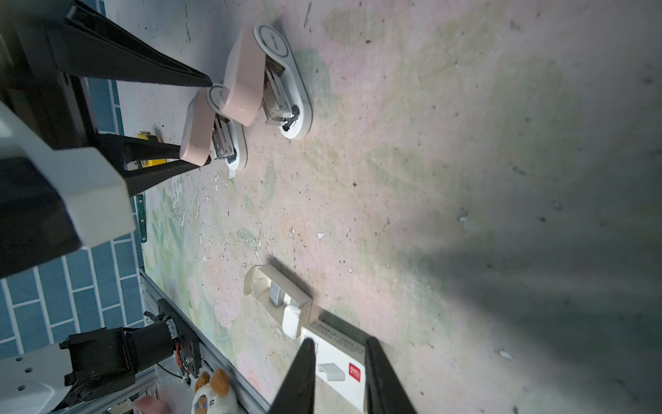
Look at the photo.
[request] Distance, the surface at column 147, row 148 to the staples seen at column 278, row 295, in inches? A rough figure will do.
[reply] 6 inches.
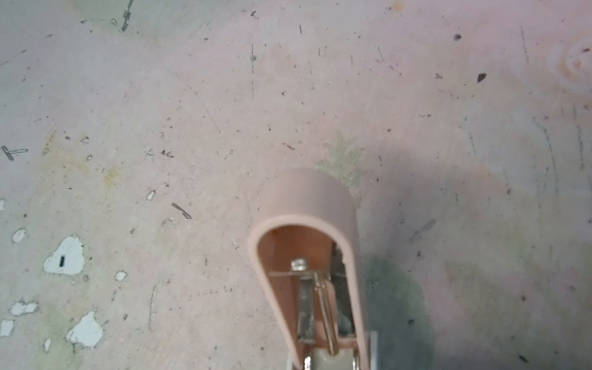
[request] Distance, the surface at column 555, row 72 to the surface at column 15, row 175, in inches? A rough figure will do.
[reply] 10 inches.
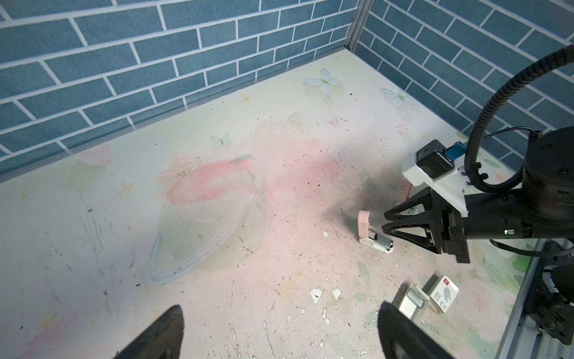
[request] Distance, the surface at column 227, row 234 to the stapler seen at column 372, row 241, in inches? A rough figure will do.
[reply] 10 inches.
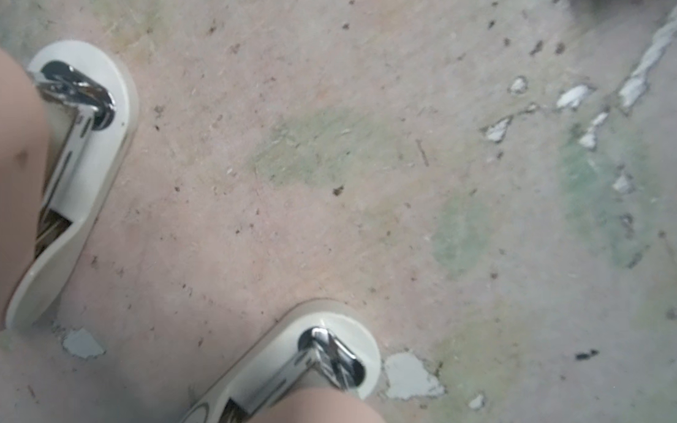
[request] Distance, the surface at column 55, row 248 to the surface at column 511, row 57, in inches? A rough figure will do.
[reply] 4 inches.
